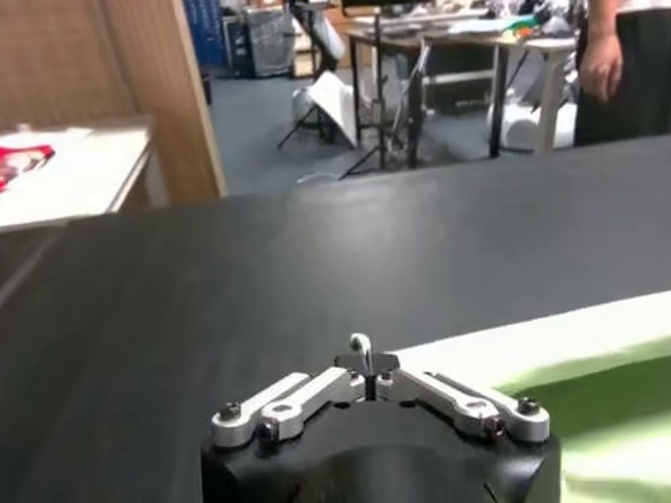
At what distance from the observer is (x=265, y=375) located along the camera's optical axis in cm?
31.5

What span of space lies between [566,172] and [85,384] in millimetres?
566

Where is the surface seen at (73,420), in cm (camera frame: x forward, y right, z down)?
(29.5, -17.1, 11.0)

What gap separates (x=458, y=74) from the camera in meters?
3.865

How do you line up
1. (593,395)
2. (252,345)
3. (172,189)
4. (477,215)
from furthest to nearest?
(172,189) → (477,215) → (252,345) → (593,395)

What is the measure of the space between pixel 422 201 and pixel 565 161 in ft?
0.744

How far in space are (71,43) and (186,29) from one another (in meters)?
0.519

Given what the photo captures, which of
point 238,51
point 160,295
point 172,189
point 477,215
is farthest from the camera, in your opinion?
point 238,51

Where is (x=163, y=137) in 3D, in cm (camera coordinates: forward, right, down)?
(109.3, -41.4, -27.5)

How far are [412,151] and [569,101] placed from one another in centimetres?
92.3

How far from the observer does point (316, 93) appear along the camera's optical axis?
3.115m

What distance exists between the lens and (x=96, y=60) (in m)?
1.204

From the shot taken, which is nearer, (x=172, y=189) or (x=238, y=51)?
(x=172, y=189)

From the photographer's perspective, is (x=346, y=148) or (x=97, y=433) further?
(x=346, y=148)

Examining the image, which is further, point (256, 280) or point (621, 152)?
point (621, 152)

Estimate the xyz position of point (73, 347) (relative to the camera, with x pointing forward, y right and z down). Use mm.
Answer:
(357, -206, 76)

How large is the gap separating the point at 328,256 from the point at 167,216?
9.02 inches

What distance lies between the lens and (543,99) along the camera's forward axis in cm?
170.6

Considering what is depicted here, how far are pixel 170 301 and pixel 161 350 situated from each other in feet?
0.209

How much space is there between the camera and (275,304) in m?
0.384

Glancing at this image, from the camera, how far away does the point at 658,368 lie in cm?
27.7

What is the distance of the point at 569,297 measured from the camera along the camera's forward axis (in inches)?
14.08

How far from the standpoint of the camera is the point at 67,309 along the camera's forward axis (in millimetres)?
403
